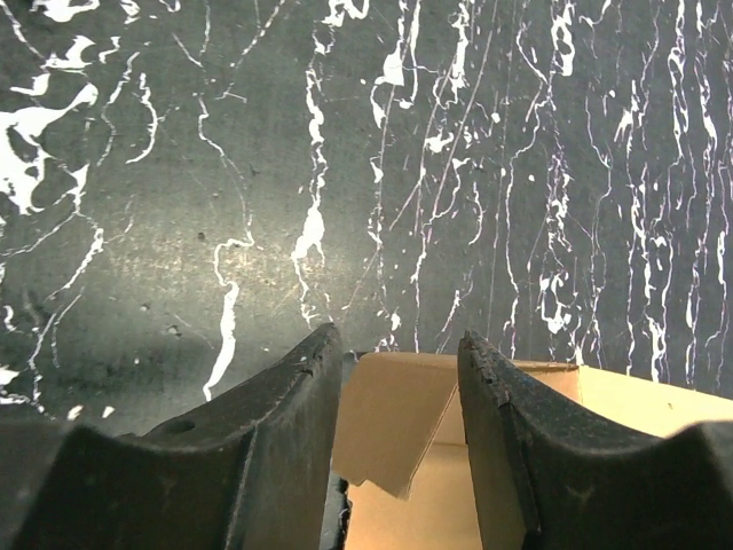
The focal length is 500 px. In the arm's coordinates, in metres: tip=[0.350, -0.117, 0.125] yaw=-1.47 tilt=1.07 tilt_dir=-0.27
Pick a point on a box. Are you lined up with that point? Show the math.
Box: at (399, 441)
Going straight down, the gripper lands at: (274, 331)
Error right in the picture ≈ 0.024 m
Error up in the picture ≈ -0.041 m
Picture right, in the arm's axes = (cos(yaw), sin(yaw)) = (cos(-1.47), sin(-1.47)) = (0.101, -0.995)
Picture up, in the arm's axes = (-sin(yaw), cos(yaw)) = (0.995, 0.101)
Move = error right × picture right + error up × picture up = 0.024 × (0.101, -0.995) + (-0.041) × (0.995, 0.101) = (-0.038, -0.028) m
Target = tip + move = (0.350, -0.117) + (-0.038, -0.028) = (0.312, -0.145) m
Length of the move = √((-0.038)² + (-0.028)²) = 0.047 m
Lined up (within 0.02 m)? 0.047 ≥ 0.02, so no
